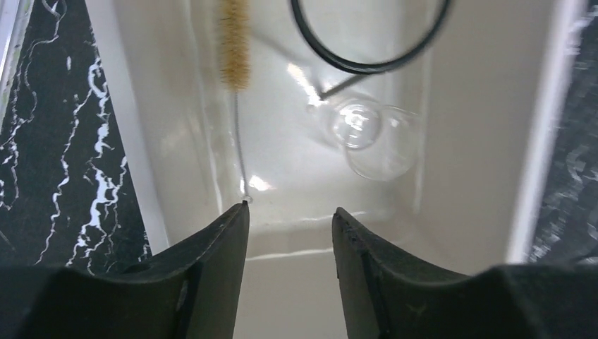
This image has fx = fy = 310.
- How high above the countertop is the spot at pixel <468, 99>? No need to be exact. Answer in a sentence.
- It's 93 mm up.
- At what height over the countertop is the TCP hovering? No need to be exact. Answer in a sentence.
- The drop is 153 mm.
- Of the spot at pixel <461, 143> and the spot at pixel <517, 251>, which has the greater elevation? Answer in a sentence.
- It's the spot at pixel <517, 251>.
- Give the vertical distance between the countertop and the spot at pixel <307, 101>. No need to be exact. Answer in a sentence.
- It's 0 mm up.
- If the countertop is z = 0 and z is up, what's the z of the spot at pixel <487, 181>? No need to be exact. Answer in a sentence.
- It's 120 mm up.
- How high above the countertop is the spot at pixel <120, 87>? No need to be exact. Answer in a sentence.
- Its height is 145 mm.
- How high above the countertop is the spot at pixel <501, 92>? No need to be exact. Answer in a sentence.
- It's 120 mm up.
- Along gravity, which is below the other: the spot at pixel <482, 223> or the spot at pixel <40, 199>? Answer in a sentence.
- The spot at pixel <40, 199> is lower.
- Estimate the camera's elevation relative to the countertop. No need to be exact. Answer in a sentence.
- The camera is at 287 mm.
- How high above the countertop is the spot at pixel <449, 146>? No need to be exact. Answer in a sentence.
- Its height is 78 mm.
